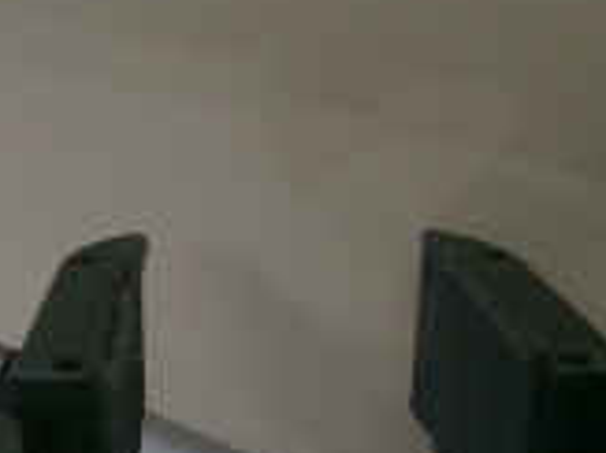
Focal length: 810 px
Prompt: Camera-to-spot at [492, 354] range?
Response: 81 mm

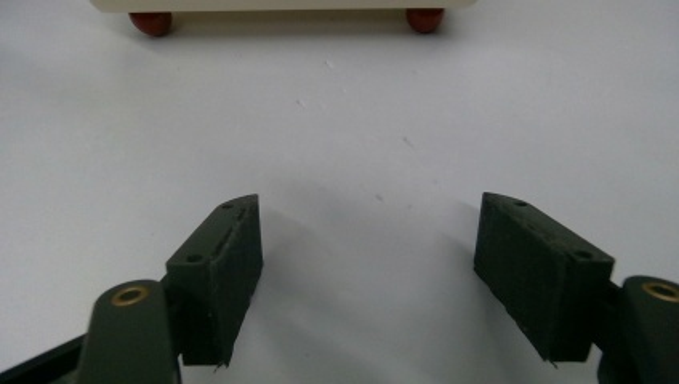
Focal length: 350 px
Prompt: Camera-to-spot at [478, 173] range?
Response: 107 mm

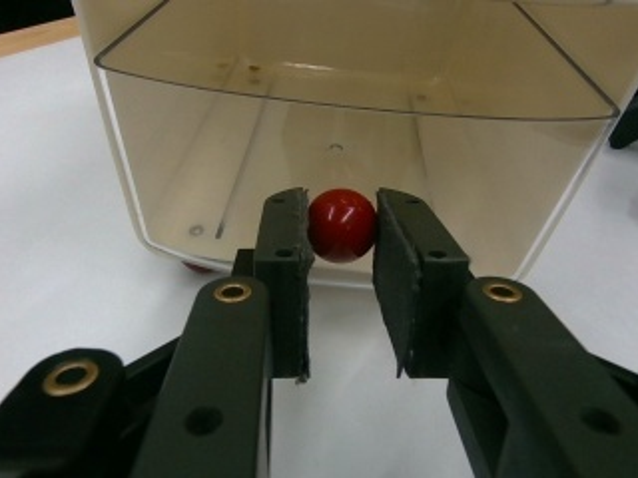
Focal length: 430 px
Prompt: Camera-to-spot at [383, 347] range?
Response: 146 mm

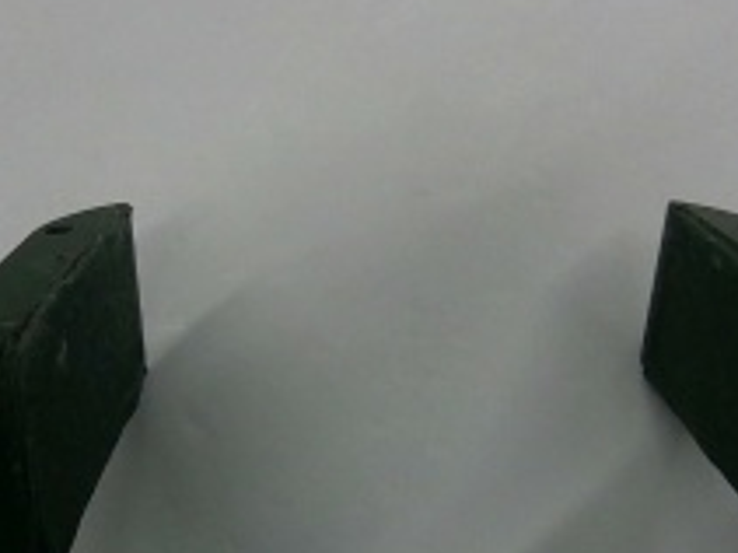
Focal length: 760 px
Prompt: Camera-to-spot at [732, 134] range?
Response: 131 mm

